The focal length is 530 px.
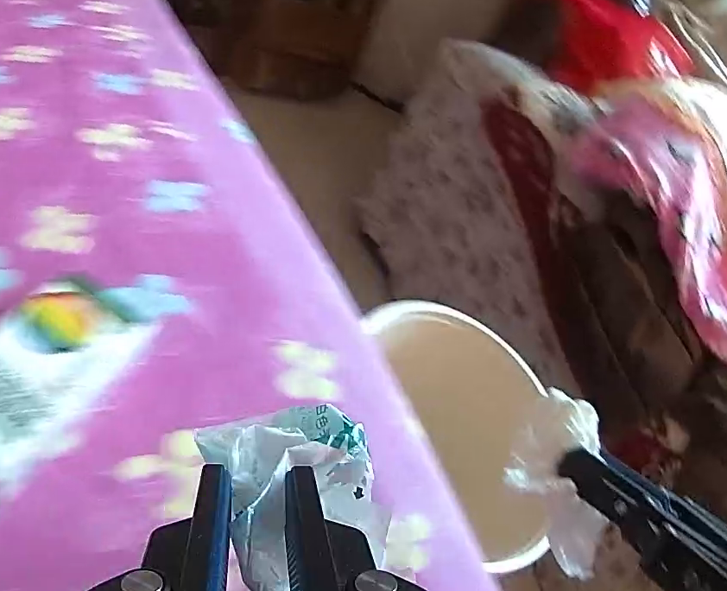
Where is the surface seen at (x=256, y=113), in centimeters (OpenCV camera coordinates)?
(-26.3, -48.0, 131.8)

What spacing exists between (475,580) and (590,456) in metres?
0.102

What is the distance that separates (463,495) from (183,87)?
0.528m

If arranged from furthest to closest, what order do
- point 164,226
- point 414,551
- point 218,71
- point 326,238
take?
1. point 218,71
2. point 326,238
3. point 164,226
4. point 414,551

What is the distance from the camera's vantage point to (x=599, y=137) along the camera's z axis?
0.658m

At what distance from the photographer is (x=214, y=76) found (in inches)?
54.24

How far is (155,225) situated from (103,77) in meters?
0.189

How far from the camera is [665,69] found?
87.6cm

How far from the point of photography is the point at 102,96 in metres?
0.369

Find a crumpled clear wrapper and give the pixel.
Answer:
(344,478)

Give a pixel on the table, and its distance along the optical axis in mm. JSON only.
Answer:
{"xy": [106, 78], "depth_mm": 389}

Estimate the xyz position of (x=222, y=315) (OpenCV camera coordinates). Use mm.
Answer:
(-78, 11, 288)

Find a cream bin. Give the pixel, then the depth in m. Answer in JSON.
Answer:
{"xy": [460, 431], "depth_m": 0.604}

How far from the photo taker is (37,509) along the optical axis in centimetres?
17.4

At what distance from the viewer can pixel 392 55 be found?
5.139 feet

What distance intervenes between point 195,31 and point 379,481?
1.636 meters

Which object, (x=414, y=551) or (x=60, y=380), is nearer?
(x=60, y=380)

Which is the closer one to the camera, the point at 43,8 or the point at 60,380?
the point at 60,380

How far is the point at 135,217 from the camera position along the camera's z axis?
30.3cm

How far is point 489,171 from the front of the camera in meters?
0.838
